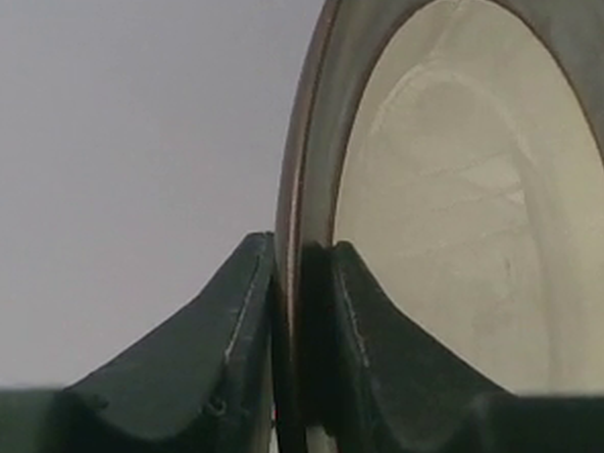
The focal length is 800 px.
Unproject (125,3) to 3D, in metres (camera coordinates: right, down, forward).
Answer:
(-0.059, -0.075, 0.263)

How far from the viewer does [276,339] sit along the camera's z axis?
0.389 feet

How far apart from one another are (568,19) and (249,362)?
159 millimetres

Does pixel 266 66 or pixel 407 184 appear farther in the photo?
pixel 266 66

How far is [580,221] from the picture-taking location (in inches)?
9.26

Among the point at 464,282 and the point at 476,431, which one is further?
the point at 464,282

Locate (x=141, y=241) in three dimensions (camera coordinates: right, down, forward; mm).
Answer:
(-71, 6, 360)

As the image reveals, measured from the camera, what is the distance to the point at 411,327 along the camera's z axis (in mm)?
100

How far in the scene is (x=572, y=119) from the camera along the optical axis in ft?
0.737

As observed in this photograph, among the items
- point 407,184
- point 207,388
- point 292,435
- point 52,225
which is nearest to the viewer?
point 207,388

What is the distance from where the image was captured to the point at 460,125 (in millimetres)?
189

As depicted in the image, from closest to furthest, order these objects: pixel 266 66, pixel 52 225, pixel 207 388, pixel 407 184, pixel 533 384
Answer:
pixel 207 388 < pixel 407 184 < pixel 533 384 < pixel 266 66 < pixel 52 225

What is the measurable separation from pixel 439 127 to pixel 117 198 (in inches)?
7.43

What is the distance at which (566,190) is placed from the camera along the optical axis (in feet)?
0.748

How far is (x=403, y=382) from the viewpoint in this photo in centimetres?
8.2

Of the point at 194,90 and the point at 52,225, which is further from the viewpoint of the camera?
the point at 52,225

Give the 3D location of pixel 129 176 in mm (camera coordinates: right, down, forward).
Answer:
(-70, -21, 328)

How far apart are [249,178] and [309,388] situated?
0.735 feet

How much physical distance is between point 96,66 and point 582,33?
164 millimetres

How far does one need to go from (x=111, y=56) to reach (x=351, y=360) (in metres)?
0.216

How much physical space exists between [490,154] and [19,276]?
9.72 inches

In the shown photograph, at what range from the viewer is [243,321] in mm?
101

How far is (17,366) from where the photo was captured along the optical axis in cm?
42.4
